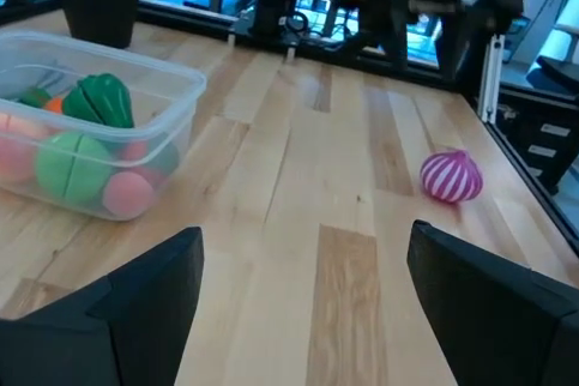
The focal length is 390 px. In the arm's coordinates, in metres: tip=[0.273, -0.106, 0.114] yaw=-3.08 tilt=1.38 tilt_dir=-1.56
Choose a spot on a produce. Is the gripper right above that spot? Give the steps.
Produce: pixel (72, 163)
Spot straight below the gripper: below the image
Gap right in the image ≈ -0.117 m
Gap up in the image ≈ 0.126 m
Image right, in the arm's axes = (cos(yaw), sin(yaw)) = (cos(-3.08), sin(-3.08)) = (-0.998, -0.062)
Image up, in the arm's axes = (-sin(yaw), cos(yaw)) = (0.062, -0.998)
Move = gap right × image right + gap up × image up = -0.117 × (-0.998, -0.062) + 0.126 × (0.062, -0.998) = (0.125, -0.118) m
Target = tip + move = (0.273, -0.106) + (0.125, -0.118) = (0.398, -0.224) m
Length of the move = √(0.125² + (-0.118)²) = 0.172 m
Lined up (within 0.02 m)? 0.172 ≥ 0.02, so no
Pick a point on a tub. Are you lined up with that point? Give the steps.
Tub: pixel (161, 86)
Spot straight below the gripper: below the image
Gap right in the image ≈ -0.087 m
Gap up in the image ≈ 0.227 m
Image right, in the arm's axes = (cos(yaw), sin(yaw)) = (cos(-3.08), sin(-3.08)) = (-0.998, -0.062)
Image up, in the arm's axes = (-sin(yaw), cos(yaw)) = (0.062, -0.998)
Move = gap right × image right + gap up × image up = -0.087 × (-0.998, -0.062) + 0.227 × (0.062, -0.998) = (0.101, -0.221) m
Target = tip + move = (0.273, -0.106) + (0.101, -0.221) = (0.374, -0.327) m
Length of the move = √(0.101² + (-0.221)²) = 0.243 m
Lined up (within 0.02 m)? 0.243 ≥ 0.02, so no
